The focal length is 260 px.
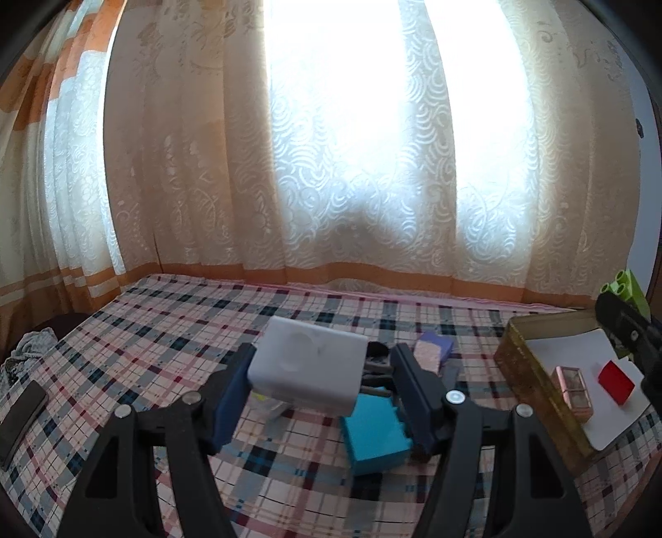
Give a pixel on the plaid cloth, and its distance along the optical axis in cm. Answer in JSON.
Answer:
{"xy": [166, 331], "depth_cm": 30.8}

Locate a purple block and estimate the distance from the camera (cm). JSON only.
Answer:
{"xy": [435, 350], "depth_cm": 21.5}

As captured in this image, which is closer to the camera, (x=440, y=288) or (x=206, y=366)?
(x=206, y=366)

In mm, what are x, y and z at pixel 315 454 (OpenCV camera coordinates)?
(-6, 135, 166)

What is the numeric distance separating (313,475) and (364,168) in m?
0.385

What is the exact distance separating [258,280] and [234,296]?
57 millimetres

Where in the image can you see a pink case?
(573, 387)

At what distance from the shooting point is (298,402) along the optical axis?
97 millimetres

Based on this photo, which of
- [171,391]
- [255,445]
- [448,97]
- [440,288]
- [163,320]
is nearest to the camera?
[255,445]

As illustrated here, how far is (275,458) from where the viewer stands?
0.161m

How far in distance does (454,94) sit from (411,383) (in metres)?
0.364

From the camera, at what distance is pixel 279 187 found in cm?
34.6

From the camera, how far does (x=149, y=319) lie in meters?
0.333

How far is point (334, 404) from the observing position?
0.302 feet

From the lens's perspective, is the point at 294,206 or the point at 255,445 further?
the point at 294,206

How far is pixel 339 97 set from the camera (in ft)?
0.979

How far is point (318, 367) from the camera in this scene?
10.0cm

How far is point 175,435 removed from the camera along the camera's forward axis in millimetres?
54

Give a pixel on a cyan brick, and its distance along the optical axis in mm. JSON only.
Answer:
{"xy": [375, 435], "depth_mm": 152}

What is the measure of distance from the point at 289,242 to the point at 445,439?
359 millimetres

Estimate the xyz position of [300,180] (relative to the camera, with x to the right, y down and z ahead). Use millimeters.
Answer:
(-33, -146, 339)

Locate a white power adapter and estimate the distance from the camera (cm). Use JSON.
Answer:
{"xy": [308, 375], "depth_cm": 9.7}

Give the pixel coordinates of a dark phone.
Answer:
(19, 414)
